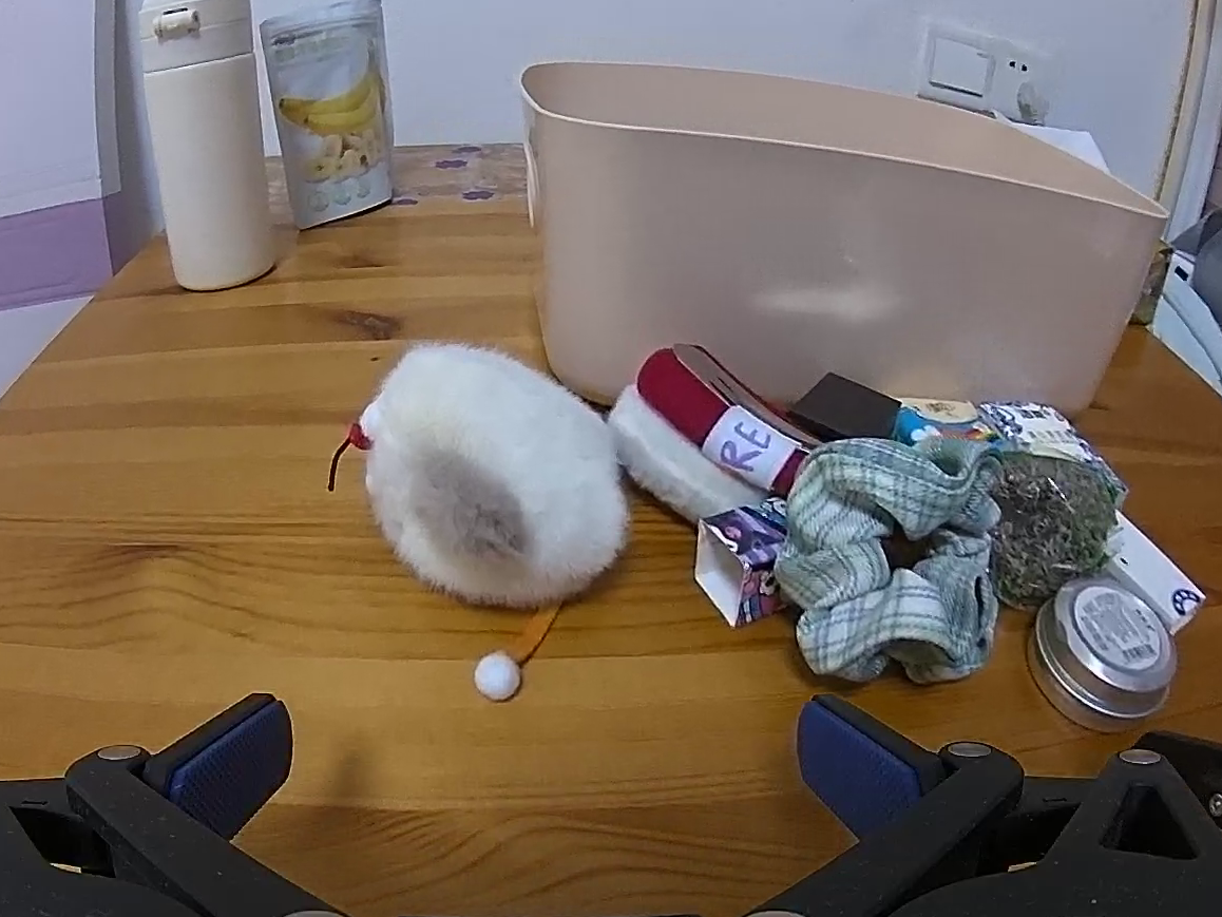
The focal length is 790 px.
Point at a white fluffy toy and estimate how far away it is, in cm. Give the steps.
Location: (492, 473)
Edge pixels: (372, 401), (610, 565)
Span in pixels = √((610 - 372)² + (565 - 401)²) = 289 px
Real span ≈ 8.4 cm
Depth = focal length × real span / span in pixels = 790 × 8.4 / 289 = 23.0 cm
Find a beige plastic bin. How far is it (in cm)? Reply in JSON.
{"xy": [802, 229], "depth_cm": 25.2}
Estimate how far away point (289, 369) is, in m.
0.35
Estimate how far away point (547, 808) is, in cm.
18.4
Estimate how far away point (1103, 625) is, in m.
0.20
